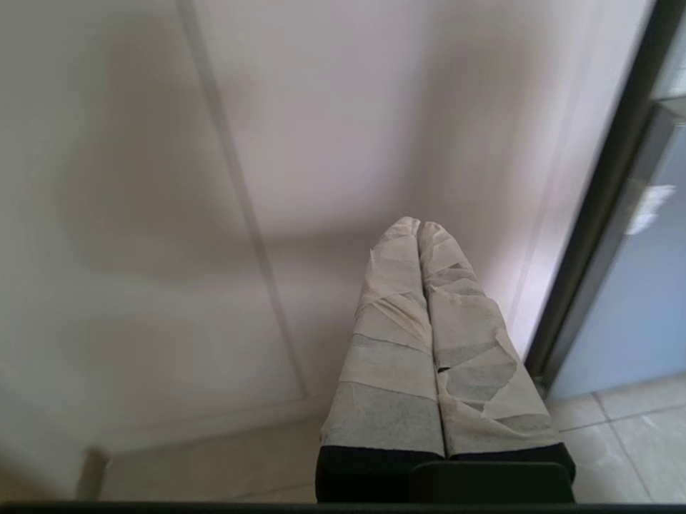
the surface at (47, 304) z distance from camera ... 0.731 m
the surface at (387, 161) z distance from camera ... 0.638 m
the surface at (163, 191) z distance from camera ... 0.620 m
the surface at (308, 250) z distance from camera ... 0.738 m
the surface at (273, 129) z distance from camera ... 0.577 m
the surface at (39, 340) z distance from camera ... 0.787 m
